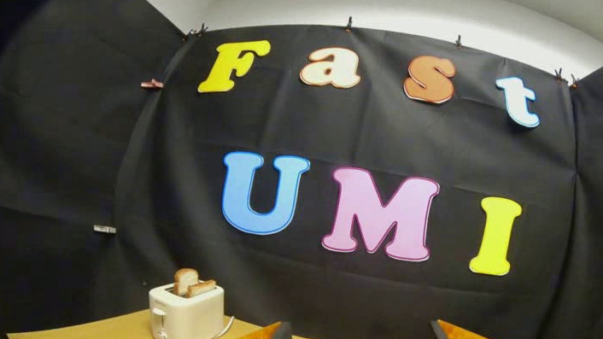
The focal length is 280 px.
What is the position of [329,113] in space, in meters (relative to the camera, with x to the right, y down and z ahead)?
(0.089, -0.228, 0.966)

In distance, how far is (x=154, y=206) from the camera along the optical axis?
1.041 meters

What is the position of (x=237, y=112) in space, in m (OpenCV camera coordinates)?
(-0.253, -0.257, 1.056)

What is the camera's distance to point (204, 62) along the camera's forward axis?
47.08 inches

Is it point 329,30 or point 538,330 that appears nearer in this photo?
point 538,330

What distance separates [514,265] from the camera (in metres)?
0.660

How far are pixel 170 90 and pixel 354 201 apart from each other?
1.041 m

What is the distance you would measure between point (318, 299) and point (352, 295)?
4.31 inches

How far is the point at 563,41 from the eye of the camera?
0.899 metres

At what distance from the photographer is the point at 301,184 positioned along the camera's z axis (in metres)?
0.905

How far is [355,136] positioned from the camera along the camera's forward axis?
91.8 centimetres

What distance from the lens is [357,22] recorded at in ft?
3.703

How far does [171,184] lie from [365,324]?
908 mm

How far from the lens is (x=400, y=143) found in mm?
878

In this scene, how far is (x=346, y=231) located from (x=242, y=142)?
517 mm

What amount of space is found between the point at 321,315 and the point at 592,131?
4.387ft

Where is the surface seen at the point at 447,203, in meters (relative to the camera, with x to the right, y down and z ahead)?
(0.453, 0.114, 0.781)

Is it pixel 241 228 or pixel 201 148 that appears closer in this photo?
pixel 241 228

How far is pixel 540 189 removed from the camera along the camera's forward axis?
0.715 metres

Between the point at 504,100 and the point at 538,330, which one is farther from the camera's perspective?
the point at 504,100

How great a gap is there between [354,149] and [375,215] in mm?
256
